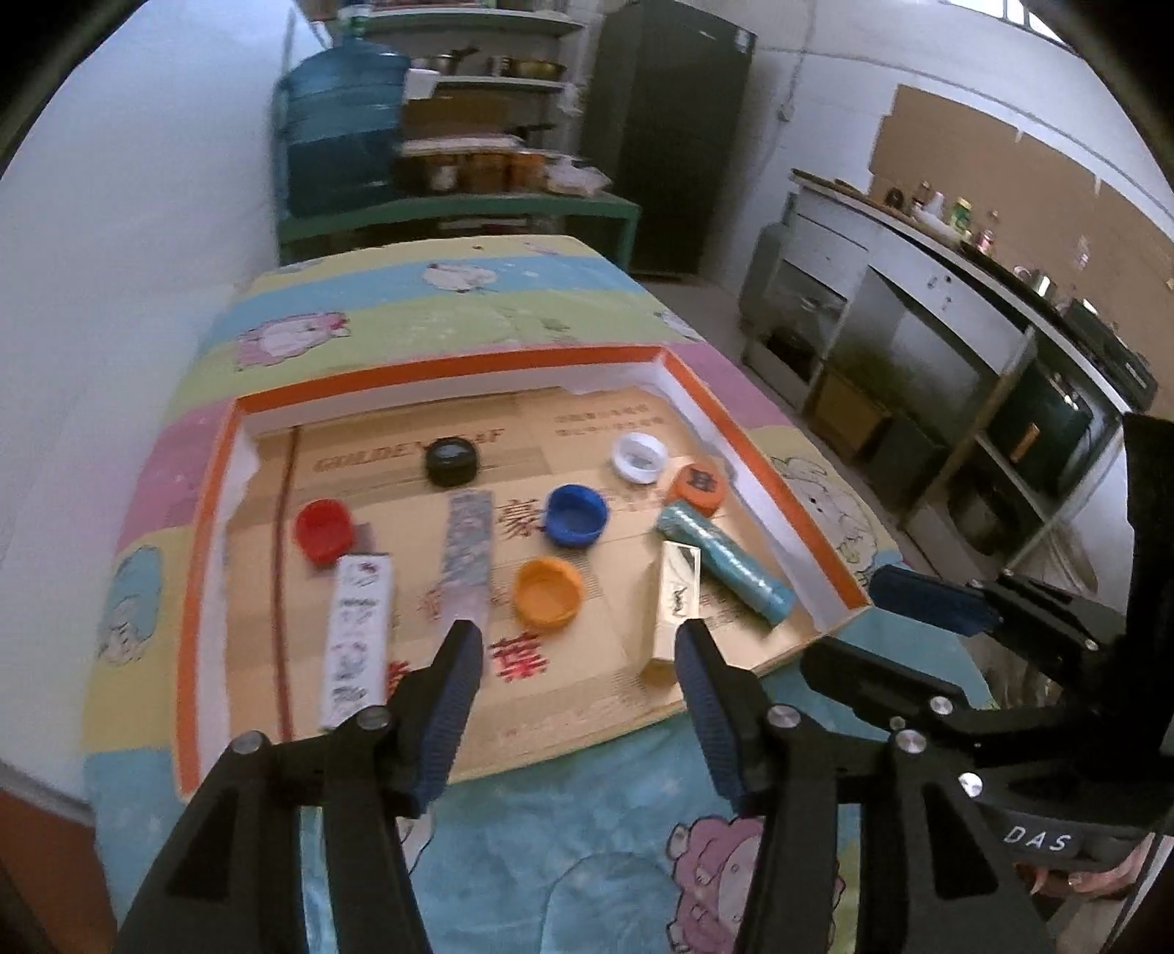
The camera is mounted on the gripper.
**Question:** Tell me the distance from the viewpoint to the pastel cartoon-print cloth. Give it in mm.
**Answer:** 124mm

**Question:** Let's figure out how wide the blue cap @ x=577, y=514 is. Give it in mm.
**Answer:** 30mm

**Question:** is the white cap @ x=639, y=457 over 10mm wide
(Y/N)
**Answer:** Y

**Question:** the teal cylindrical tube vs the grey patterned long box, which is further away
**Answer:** the teal cylindrical tube

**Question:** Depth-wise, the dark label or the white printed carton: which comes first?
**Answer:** the white printed carton

